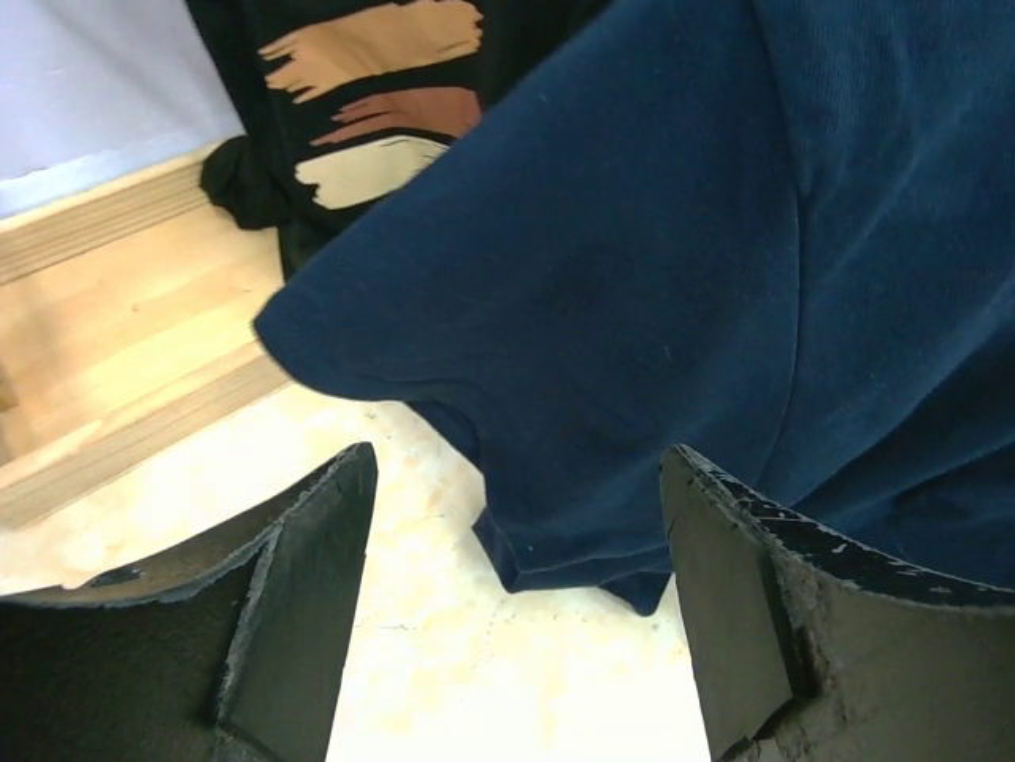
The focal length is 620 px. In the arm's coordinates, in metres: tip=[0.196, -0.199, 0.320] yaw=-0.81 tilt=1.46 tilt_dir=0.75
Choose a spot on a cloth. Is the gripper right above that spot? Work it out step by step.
Cloth: pixel (351, 91)
Where the gripper would land: (490, 670)
Error right in the picture ≈ -0.116 m
Error up in the picture ≈ 0.363 m
Picture right, in the arm's axes = (cos(yaw), sin(yaw)) = (cos(-0.81), sin(-0.81)) = (0.689, -0.724)
Picture up, in the arm's axes = (-sin(yaw), cos(yaw)) = (0.724, 0.689)
Move = error right × picture right + error up × picture up = -0.116 × (0.689, -0.724) + 0.363 × (0.724, 0.689) = (0.183, 0.334) m
Target = tip + move = (0.196, -0.199) + (0.183, 0.334) = (0.379, 0.135) m
Length of the move = √(0.183² + 0.334²) = 0.381 m
Lined up (within 0.02 m)? 0.381 ≥ 0.02, so no
